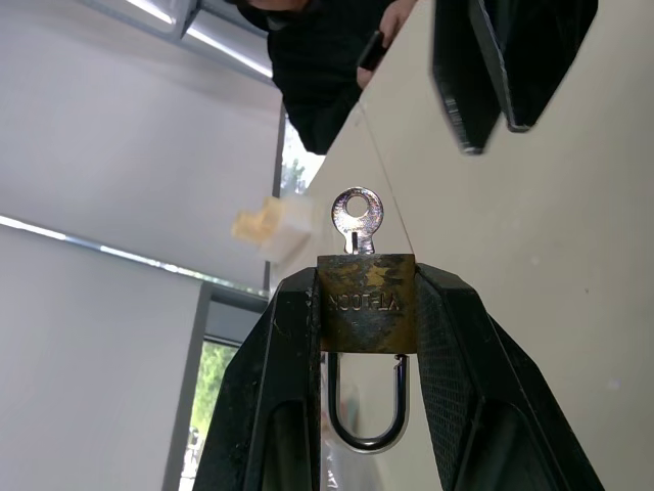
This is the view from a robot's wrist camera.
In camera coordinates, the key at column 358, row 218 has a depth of 0.110 m.
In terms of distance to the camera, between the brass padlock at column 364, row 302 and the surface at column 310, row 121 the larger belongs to the surface at column 310, row 121.
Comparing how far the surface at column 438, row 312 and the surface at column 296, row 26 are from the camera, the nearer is the surface at column 438, row 312.
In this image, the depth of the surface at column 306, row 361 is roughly 0.065 m.
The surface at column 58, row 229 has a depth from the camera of 0.938 m.
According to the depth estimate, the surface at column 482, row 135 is 0.112 m from the camera.
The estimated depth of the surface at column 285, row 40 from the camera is 0.992 m.
